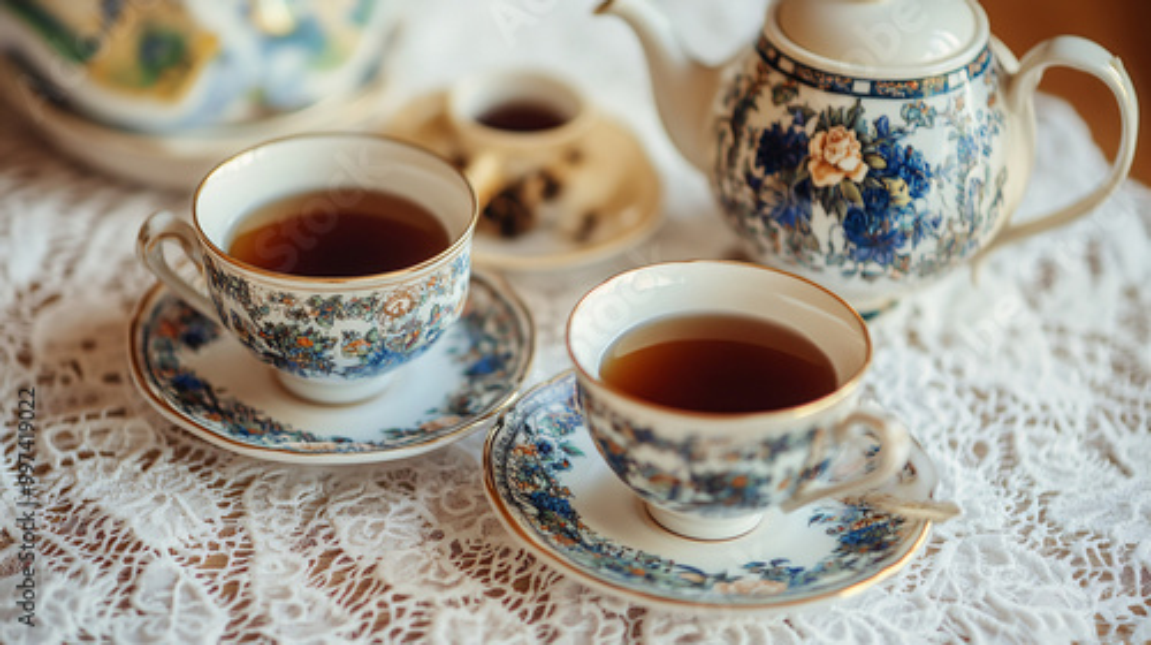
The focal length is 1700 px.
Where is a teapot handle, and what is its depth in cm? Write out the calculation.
Position in the image: (1126, 116)
Edge pixels: (1055, 226), (1085, 40)
Size in the image = √((1085 − 1055)² + (226 − 40)²) = 188 px
Real size ≈ 6.8 cm
Distance from the camera = focal length × real size / size in the image = 1700 × 6.8 / 188 = 61.5 cm
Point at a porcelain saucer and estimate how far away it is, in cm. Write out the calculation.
Position in the image: (664, 560)
Edge pixels: (484, 482), (898, 570)
Size in the image = √((898 − 484)² + (570 − 482)²) = 423 px
Real size ≈ 13.6 cm
Distance from the camera = focal length × real size / size in the image = 1700 × 13.6 / 423 = 54.7 cm
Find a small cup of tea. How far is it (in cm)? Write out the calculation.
Position in the image: (728, 395)
Edge pixels: (567, 330), (903, 459)
Size in the image = √((903 − 567)² + (459 − 330)²) = 360 px
Real size ≈ 11.6 cm
Distance from the camera = focal length × real size / size in the image = 1700 × 11.6 / 360 = 54.8 cm
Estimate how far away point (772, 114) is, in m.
0.629
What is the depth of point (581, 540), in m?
0.545
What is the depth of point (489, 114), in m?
0.760
